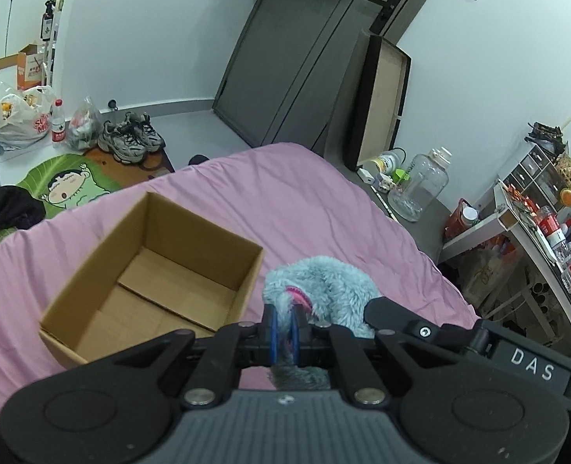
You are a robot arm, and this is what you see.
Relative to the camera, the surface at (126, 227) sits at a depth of 274 millimetres.
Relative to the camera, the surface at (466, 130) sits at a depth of 836 millimetres.
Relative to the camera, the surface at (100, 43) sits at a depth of 792 millimetres.
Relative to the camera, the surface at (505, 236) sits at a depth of 771 millimetres.
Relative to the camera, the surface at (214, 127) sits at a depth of 1452 millimetres.
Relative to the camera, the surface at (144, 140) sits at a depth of 1050 millimetres.
